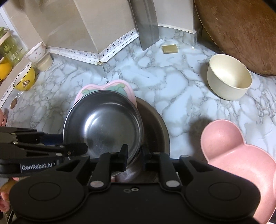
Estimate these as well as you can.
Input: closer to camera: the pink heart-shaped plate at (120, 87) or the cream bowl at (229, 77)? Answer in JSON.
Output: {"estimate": "pink heart-shaped plate"}
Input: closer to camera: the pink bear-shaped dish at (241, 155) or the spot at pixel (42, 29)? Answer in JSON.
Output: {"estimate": "pink bear-shaped dish at (241, 155)"}
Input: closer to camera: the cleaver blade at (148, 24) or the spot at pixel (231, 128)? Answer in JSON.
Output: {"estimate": "spot at pixel (231, 128)"}
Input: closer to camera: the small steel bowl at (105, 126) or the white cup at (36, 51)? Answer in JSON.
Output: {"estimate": "small steel bowl"}
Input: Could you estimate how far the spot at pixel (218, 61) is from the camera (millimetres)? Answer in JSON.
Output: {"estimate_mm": 241}
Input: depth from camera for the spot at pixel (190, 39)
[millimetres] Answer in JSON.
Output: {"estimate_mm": 322}
